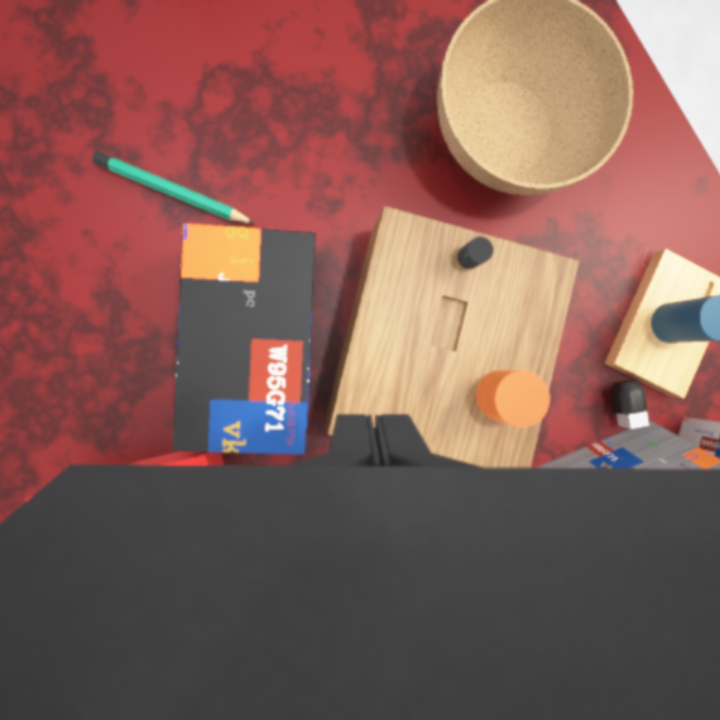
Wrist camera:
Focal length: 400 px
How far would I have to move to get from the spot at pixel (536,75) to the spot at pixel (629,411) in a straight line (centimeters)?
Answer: 24.8 cm
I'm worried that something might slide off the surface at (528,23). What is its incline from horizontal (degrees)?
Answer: 66 deg
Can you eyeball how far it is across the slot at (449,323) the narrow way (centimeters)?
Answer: 1.7 cm
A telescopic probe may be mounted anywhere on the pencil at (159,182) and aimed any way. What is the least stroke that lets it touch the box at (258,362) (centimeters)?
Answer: 1.7 cm
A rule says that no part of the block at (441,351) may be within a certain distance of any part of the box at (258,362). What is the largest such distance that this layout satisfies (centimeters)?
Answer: 1.3 cm
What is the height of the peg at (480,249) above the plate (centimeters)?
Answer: 1.6 cm
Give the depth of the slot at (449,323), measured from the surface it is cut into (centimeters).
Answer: 0.5 cm
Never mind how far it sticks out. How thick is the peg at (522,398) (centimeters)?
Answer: 3.2 cm
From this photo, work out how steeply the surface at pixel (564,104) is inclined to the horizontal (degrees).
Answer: 40 deg
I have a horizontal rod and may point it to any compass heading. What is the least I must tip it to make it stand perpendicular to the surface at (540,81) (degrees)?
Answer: 53 deg
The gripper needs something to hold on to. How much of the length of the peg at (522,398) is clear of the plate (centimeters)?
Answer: 2.5 cm
